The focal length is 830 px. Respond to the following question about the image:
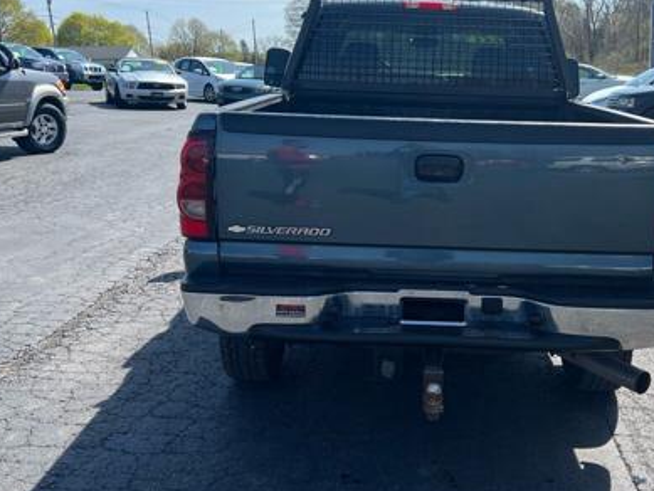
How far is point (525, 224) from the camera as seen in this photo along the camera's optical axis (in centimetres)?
320

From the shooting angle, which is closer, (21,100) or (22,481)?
(22,481)

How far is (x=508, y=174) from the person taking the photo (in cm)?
316

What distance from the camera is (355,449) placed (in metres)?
3.81

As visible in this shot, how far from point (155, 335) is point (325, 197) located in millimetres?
2469

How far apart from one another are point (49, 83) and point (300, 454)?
37.0 feet

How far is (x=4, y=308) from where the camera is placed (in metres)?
5.94

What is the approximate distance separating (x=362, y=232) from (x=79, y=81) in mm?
37378

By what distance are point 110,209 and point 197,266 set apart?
6.31m

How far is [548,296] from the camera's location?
10.4 feet

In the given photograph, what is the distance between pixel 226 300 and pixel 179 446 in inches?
37.5

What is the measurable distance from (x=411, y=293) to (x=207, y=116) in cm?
107

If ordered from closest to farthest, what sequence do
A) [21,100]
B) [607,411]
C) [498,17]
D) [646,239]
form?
1. [646,239]
2. [607,411]
3. [498,17]
4. [21,100]

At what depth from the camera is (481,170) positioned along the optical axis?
317 cm

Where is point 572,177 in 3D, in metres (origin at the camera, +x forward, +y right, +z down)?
(3.14, 0.96, -0.26)

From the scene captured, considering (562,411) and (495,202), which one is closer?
(495,202)

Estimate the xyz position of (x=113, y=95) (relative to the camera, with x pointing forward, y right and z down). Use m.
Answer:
(25.51, -6.45, -4.59)

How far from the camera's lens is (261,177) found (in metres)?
3.26

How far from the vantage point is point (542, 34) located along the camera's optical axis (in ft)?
16.9

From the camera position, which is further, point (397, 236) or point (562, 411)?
point (562, 411)

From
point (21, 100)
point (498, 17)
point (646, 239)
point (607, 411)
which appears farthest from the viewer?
point (21, 100)

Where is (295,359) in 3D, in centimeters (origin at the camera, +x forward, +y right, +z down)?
(495, -18, 66)

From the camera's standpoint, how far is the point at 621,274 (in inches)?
126
